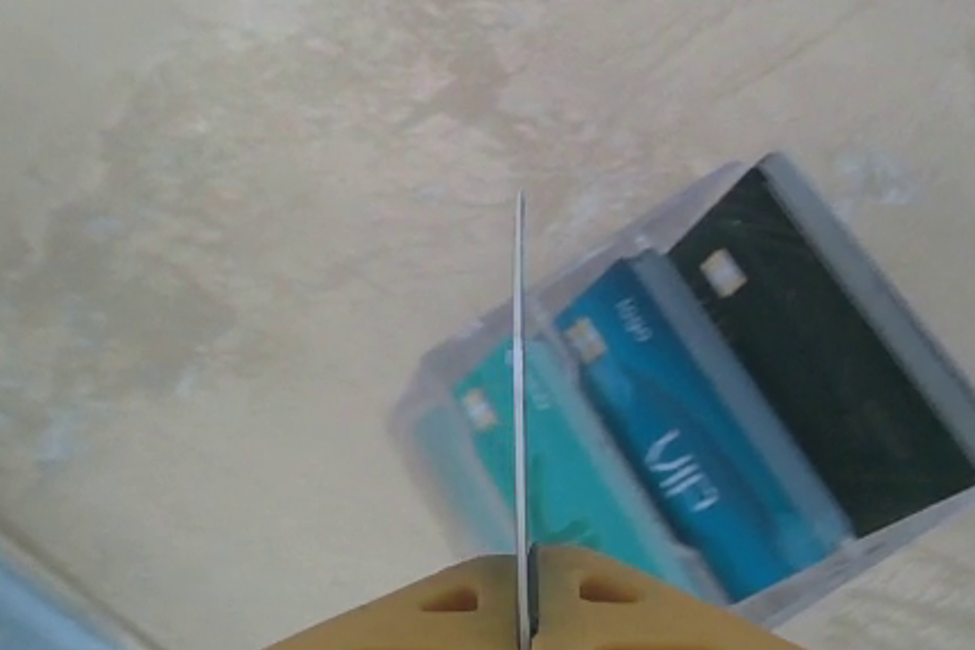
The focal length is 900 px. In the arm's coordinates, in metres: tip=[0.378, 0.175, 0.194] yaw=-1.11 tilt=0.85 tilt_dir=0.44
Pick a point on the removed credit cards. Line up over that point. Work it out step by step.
Removed credit cards: at (707, 396)
Spot straight below the gripper: (521, 619)
Error right in the image ≈ 0.045 m
Error up in the image ≈ 0.052 m
Image right, in the arm's axes = (cos(yaw), sin(yaw)) = (cos(-1.11), sin(-1.11)) = (0.445, -0.896)
Image up, in the arm's axes = (-sin(yaw), cos(yaw)) = (0.896, 0.445)
Move = error right × image right + error up × image up = 0.045 × (0.445, -0.896) + 0.052 × (0.896, 0.445) = (0.067, -0.017) m
Target = tip + move = (0.378, 0.175) + (0.067, -0.017) = (0.445, 0.158) m
Length of the move = √(0.067² + (-0.017)²) = 0.069 m
Lined up to begin with (within 0.02 m)? 0.069 ≥ 0.02, so no
